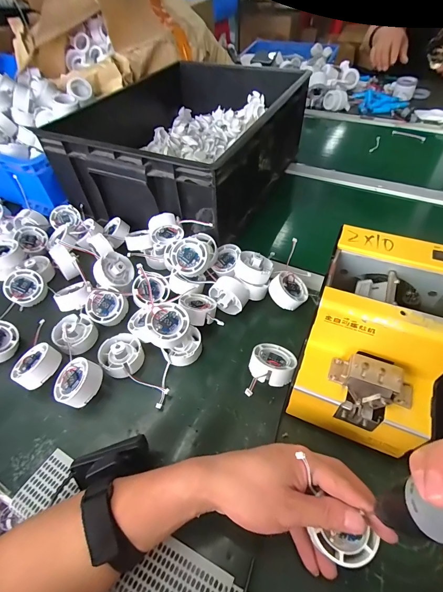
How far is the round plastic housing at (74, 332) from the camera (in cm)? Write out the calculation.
Endpoints: (59, 349), (90, 319)
True size ≈ 6.0 cm
Size in pixels = sqrt((90 - 59)^2 + (349 - 319)^2) = 43 px
Focal length ≈ 310 px
Distance = focal length * true size / size in pixels = 310 * 6.0 / 43 = 43.3 cm
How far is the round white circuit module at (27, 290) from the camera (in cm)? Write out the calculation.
Endpoints: (1, 288), (47, 288)
True size ≈ 7.3 cm
Size in pixels = 47 - 1 = 46 px
Distance = focal length * true size / size in pixels = 310 * 7.3 / 46 = 49.2 cm
